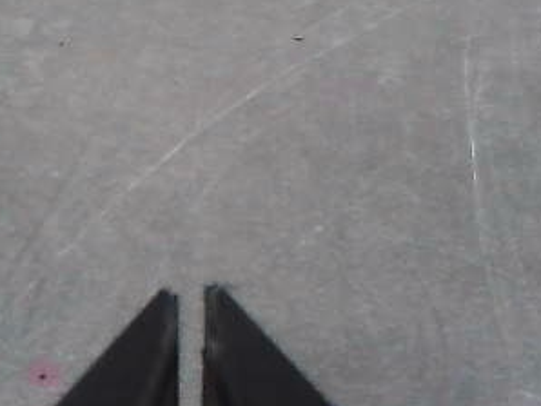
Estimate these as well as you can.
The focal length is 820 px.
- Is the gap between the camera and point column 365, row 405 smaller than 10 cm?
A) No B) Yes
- A
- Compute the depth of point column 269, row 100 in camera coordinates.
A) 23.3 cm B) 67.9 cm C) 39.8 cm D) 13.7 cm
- C
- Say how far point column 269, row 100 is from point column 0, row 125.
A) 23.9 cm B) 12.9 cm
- B
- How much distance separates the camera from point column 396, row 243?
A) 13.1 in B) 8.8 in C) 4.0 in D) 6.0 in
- A
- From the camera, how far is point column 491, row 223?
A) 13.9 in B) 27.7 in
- A
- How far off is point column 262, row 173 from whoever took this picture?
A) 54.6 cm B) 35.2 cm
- B
